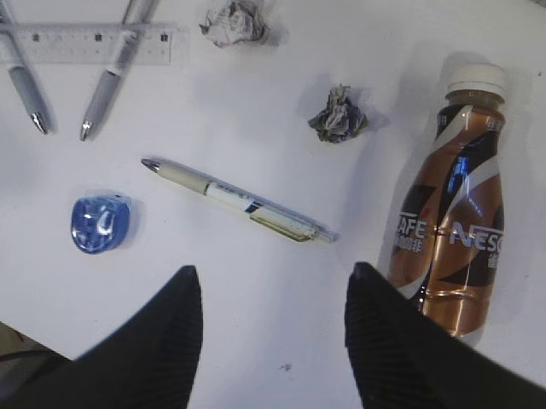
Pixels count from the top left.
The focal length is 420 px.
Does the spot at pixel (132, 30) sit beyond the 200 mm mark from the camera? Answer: yes
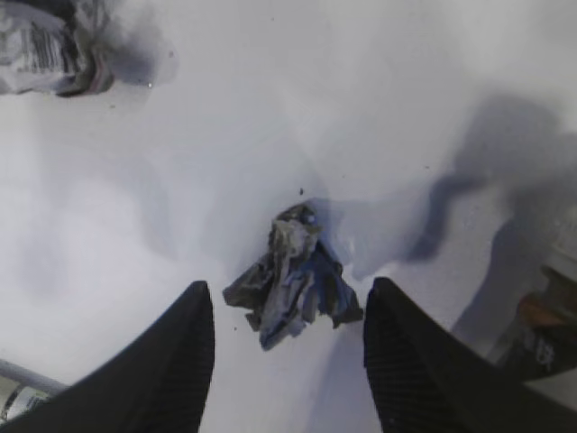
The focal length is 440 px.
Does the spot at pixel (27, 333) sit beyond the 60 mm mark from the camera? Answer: yes
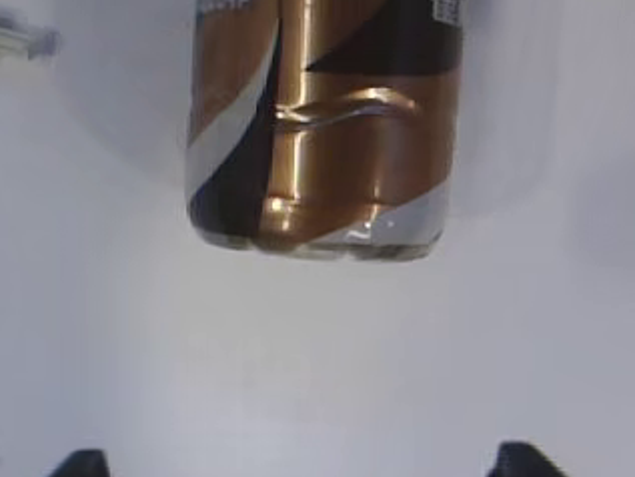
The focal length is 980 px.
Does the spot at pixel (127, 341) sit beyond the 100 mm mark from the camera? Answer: yes
